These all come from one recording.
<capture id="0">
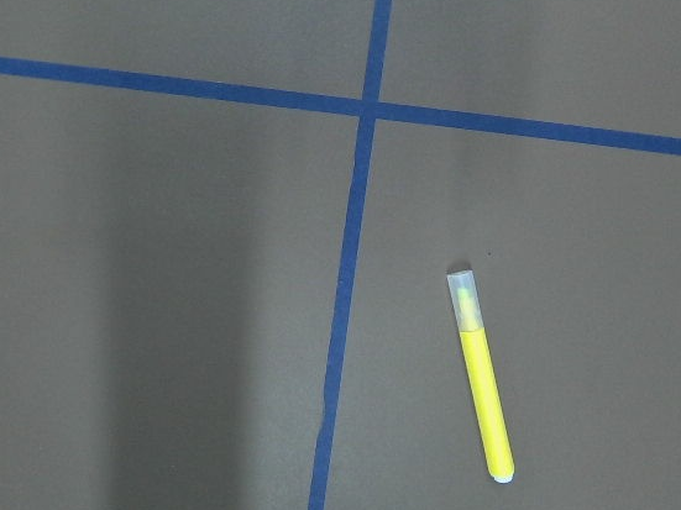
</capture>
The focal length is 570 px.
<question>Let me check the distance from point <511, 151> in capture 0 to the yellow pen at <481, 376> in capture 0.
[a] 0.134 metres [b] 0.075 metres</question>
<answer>a</answer>
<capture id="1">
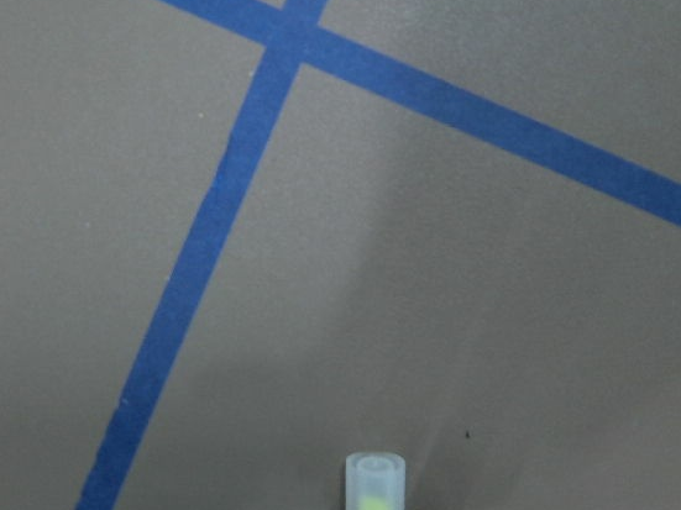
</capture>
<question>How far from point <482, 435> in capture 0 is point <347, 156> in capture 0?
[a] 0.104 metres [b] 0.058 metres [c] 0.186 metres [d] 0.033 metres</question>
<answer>c</answer>
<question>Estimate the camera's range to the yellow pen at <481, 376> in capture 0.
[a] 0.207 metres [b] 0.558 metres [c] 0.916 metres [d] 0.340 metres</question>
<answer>d</answer>
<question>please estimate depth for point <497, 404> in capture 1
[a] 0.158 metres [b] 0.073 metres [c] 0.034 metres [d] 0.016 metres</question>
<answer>a</answer>
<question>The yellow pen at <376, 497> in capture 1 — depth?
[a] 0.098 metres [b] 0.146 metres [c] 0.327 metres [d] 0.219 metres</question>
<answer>b</answer>
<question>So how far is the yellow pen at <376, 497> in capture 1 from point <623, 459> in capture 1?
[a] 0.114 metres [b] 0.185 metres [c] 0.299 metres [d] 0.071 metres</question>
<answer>d</answer>
